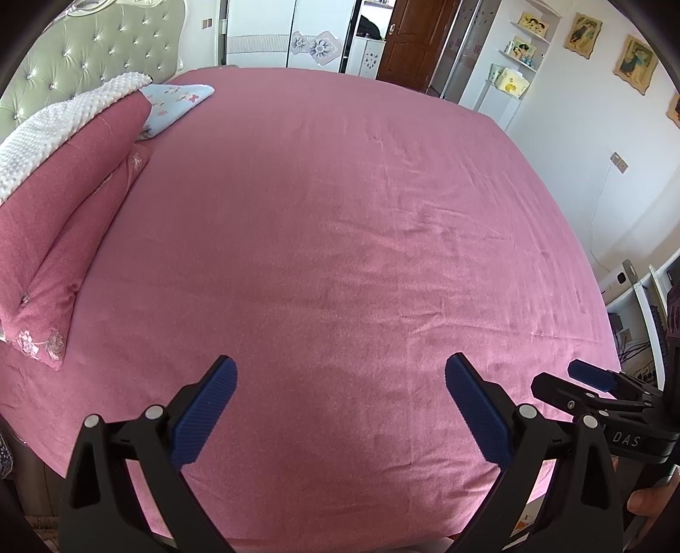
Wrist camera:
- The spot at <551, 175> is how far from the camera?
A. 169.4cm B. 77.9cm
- A. 169.4cm
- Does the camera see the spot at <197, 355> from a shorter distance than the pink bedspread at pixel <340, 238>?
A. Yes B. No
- A. Yes
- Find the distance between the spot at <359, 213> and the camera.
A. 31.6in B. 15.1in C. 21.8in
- C. 21.8in
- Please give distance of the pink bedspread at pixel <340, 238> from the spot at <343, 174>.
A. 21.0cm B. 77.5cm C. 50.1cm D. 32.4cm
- A. 21.0cm
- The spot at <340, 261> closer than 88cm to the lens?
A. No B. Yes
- B. Yes
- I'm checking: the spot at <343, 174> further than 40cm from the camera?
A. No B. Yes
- B. Yes
